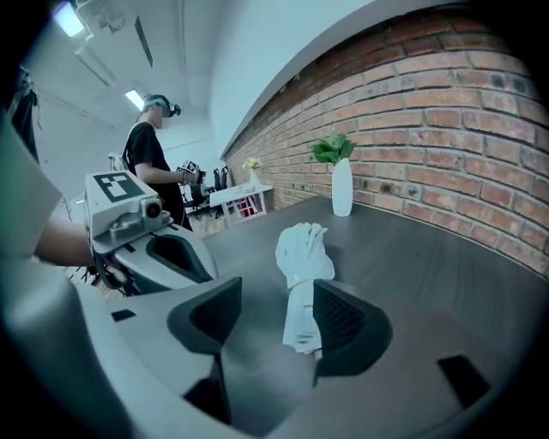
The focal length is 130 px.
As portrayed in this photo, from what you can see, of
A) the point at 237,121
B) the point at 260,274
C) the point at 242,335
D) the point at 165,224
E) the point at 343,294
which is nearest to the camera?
the point at 343,294

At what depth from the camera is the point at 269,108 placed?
82.8cm

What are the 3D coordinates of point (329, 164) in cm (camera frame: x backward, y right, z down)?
(-58.8, 27.3, -26.7)

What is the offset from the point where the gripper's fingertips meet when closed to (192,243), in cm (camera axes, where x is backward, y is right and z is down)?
(-3.0, -9.0, -2.3)

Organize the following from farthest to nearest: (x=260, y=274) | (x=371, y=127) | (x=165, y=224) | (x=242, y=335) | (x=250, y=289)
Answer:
(x=371, y=127), (x=260, y=274), (x=250, y=289), (x=242, y=335), (x=165, y=224)

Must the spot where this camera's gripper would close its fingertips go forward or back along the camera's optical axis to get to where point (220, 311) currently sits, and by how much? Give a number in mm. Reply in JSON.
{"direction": "back", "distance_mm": 42}

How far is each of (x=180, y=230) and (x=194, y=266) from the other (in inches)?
2.65

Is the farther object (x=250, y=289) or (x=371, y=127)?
(x=371, y=127)

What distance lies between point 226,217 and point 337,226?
3.205ft

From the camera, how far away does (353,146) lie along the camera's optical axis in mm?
359

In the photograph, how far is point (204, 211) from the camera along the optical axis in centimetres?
344.1

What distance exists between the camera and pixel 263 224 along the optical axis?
0.53 m

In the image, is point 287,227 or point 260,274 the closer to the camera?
point 260,274

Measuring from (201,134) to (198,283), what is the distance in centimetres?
450.4

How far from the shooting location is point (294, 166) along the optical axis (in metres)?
0.85

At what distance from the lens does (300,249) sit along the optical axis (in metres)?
0.22

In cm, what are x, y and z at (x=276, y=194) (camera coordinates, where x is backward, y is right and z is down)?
(-122.8, 1.8, -22.8)

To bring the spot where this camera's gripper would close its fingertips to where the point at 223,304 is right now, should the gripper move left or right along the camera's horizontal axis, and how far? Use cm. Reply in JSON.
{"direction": "left", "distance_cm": 2.5}

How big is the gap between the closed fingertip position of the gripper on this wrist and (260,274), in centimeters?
20.5

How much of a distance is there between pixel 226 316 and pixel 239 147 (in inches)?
85.16

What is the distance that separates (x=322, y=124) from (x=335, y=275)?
0.65 m

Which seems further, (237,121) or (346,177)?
(237,121)

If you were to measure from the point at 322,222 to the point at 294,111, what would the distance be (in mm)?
682

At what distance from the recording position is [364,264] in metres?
0.24

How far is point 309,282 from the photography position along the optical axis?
180 millimetres

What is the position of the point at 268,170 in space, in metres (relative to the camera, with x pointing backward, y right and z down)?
(-1.207, -0.056, -0.461)

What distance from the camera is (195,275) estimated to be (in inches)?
3.93
